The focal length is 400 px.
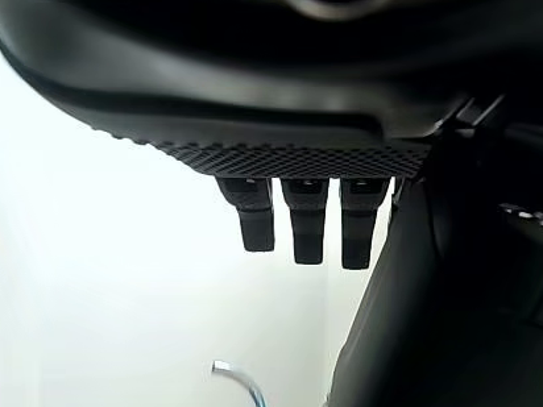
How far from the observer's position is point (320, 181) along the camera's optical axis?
126 mm

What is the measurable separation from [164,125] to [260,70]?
0.02 m

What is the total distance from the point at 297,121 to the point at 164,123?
2.1cm

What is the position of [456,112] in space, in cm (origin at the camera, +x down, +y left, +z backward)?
(-1.4, -2.7, -5.7)

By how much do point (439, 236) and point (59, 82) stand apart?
0.193ft

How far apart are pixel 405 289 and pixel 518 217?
1.9 centimetres

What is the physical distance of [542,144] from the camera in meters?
0.05

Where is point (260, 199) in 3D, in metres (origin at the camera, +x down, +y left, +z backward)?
(-0.001, 0.003, -0.139)

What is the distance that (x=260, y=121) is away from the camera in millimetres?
65

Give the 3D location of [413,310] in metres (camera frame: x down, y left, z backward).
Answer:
(0.016, -0.021, -0.057)

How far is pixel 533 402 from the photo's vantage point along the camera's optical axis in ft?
0.18

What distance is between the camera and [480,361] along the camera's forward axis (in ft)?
0.18

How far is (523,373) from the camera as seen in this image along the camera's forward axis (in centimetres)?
5.4

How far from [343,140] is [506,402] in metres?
0.05

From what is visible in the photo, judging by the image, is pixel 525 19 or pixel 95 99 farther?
pixel 95 99

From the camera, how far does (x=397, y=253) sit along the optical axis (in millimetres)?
63

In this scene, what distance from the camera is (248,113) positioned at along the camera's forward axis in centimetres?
6.4

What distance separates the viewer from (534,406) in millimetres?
56

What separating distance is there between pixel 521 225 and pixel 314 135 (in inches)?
1.39
